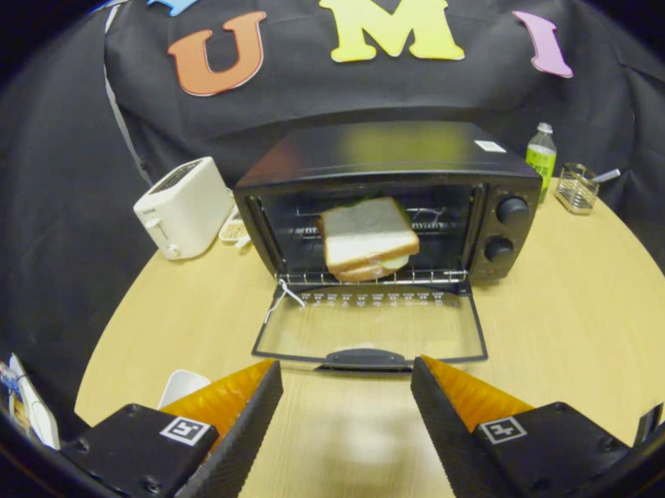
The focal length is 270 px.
The point at (295, 243) and the point at (186, 123) differ in depth, and the closer of them is the point at (295, 243).
The difference in camera distance, the point at (230, 290) minus the point at (387, 136), is 7.9 centimetres.
distance from the point at (186, 123) to the point at (230, 290) is roughly 63.3 centimetres
The camera is separated from the point at (458, 301) by 31.4 centimetres.
The z-distance from the camera to the point at (198, 384) is 26.6 centimetres.
As far as I can tell, the point at (347, 70) is 53.4 centimetres from the camera.
The real-world distance between the point at (458, 301) and the point at (387, 136) is approximately 27.3 centimetres.
